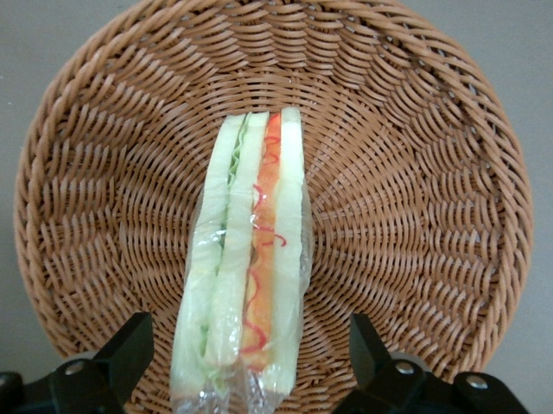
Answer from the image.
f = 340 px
1. Could you check if point <419, 130> is closer to the camera than 0.08 m?
nope
2. Would you say point <282, 60> or point <24, 398> is farther from the camera? Reply in plain English.
Ranking point <282, 60> and point <24, 398> by depth, the farther comes out as point <282, 60>.
3. Depth of point <388, 360> from the viewer? Round it. Reply in plain English.
In camera coordinates, point <388, 360> has a depth of 0.11 m.
4. At what distance from the camera does point <196, 249> appear? Round it. Reply in plain English.
Point <196, 249> has a depth from the camera of 0.15 m.
5. Judge whether point <473, 91> lies more than 0.1 m away from the camera.
yep
6. what is distance of point <473, 40> to the camera
Round it. Reply in plain English.
Along the camera's viewing axis, point <473, 40> is 0.22 m out.
